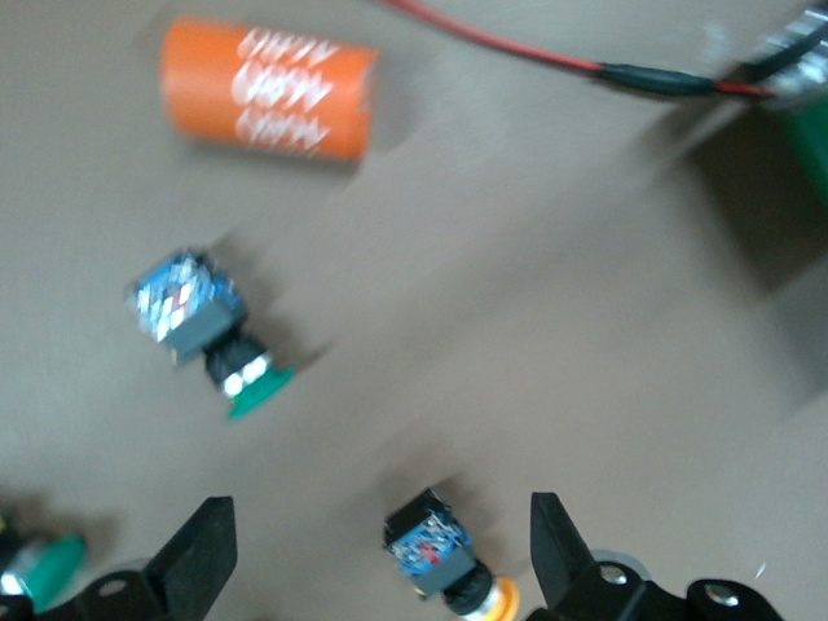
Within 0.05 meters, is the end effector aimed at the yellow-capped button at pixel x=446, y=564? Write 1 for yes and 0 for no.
0
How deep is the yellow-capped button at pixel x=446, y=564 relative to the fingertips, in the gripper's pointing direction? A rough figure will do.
approx. 4 inches
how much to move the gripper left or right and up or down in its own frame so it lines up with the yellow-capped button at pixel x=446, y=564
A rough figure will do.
right 1 inch, then down 3 inches
